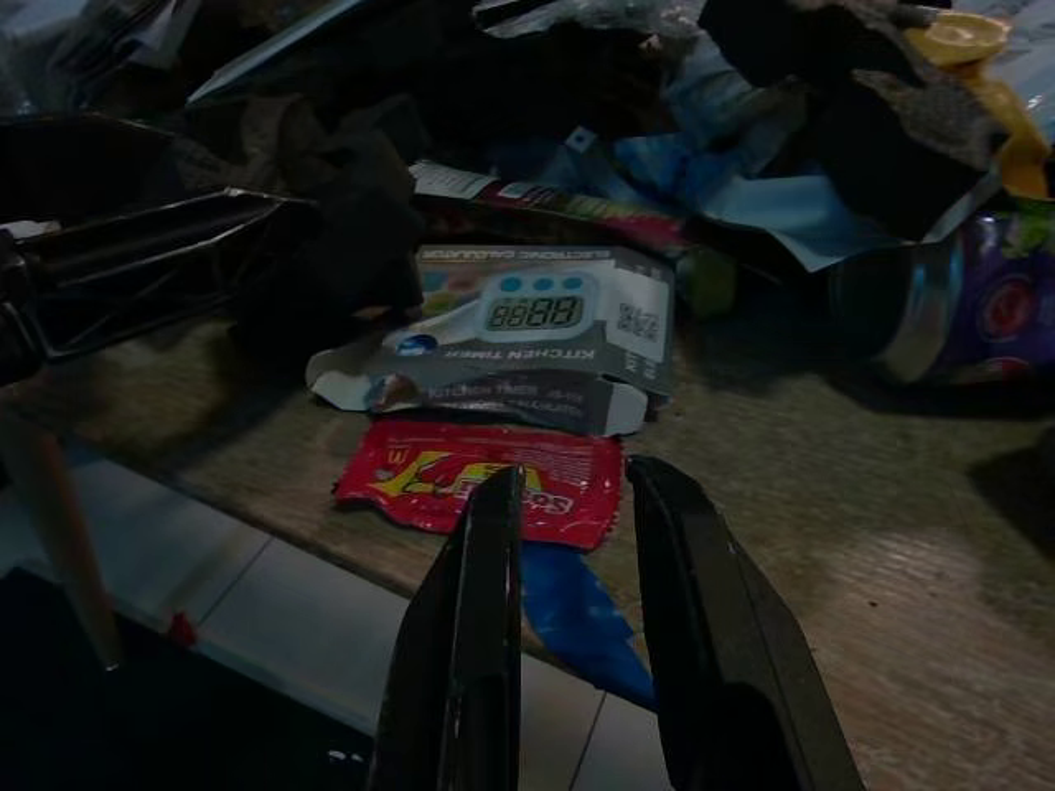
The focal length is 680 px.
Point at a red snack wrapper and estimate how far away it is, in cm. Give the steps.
Position in the image: (419, 470)
Edge pixels: (348, 466), (618, 496)
Size in pixels = √((618 − 348)² + (496 − 466)²) = 272 px
Physical size ≈ 8.0 cm
Depth = focal length × physical size / size in pixels = 680 × 8.0 / 272 = 20.0 cm
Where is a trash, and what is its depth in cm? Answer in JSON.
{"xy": [548, 336], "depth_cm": 21.6}
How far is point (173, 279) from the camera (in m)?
0.17
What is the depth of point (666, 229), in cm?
24.9
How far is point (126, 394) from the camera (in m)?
0.24
